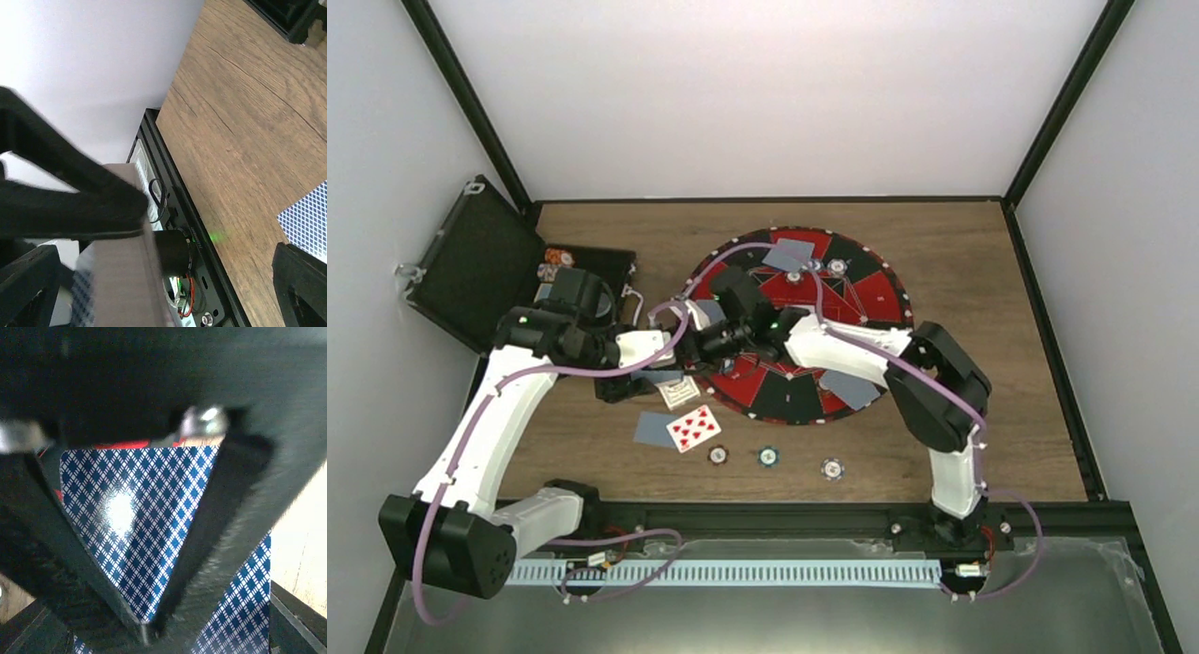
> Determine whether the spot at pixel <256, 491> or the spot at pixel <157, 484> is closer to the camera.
Should be the spot at pixel <256, 491>.
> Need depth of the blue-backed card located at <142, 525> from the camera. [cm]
Roughly 7.5cm.
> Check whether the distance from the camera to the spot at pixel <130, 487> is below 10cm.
yes
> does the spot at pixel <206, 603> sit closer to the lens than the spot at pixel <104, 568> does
yes
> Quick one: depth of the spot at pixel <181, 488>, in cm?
Close to 7.4cm.
